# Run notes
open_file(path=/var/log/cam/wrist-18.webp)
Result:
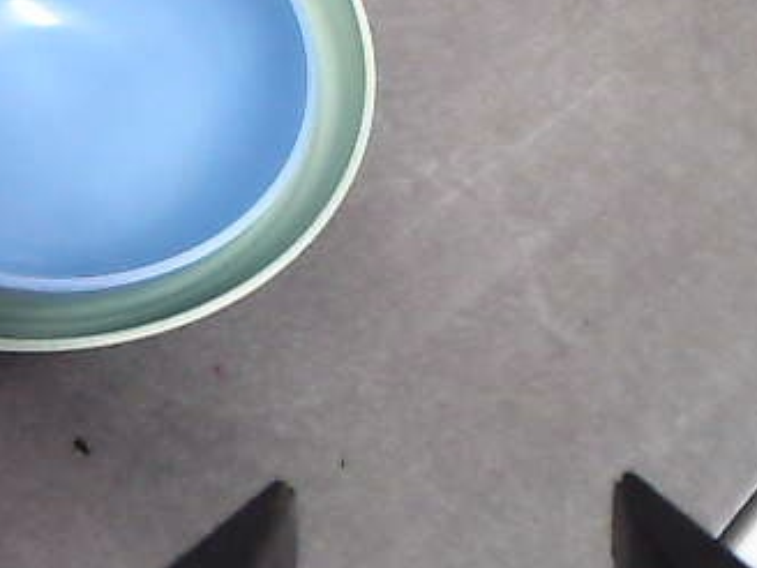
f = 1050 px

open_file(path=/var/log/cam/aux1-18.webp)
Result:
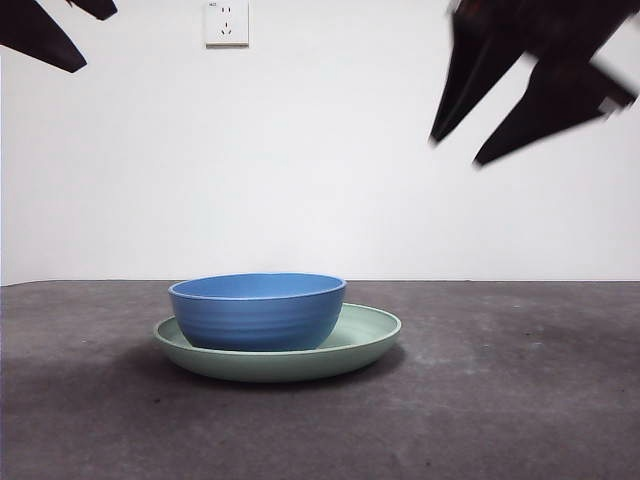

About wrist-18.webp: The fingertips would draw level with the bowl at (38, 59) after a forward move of 8.8 in.
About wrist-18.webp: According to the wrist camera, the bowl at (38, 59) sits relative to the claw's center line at 0.6 in up.
